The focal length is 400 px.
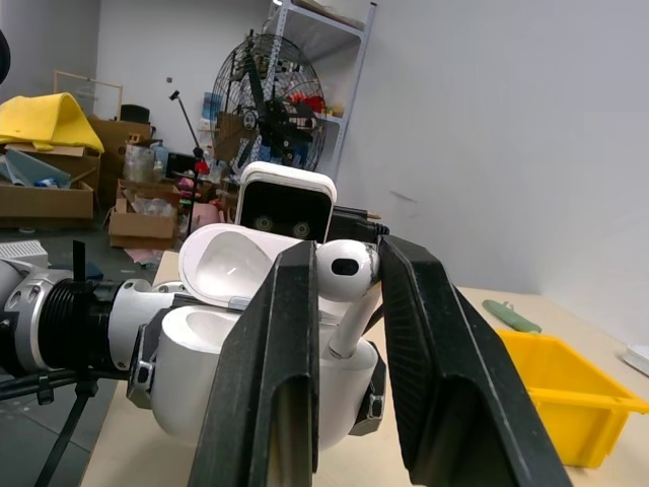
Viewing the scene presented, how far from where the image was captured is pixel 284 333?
0.062m

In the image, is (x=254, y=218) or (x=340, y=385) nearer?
(x=340, y=385)

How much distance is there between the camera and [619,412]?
0.324m

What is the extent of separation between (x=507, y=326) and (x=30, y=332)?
26.00 inches

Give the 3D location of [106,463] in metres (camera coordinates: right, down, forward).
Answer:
(-0.139, 0.143, 0.258)

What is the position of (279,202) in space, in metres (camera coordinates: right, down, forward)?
(-0.018, -0.018, 0.177)

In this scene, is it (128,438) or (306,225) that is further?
(128,438)

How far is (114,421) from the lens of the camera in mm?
293

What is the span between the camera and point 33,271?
0.775ft

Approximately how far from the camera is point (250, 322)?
68 mm

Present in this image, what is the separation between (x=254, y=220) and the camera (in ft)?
0.587

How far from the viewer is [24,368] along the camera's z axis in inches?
8.99

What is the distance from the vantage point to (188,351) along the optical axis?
0.360ft

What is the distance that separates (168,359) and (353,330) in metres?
0.054

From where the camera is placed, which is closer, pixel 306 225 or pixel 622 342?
pixel 306 225

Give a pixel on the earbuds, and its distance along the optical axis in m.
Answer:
[344,272], 0.095 m

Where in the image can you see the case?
(187, 381)

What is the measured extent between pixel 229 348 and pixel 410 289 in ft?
0.107
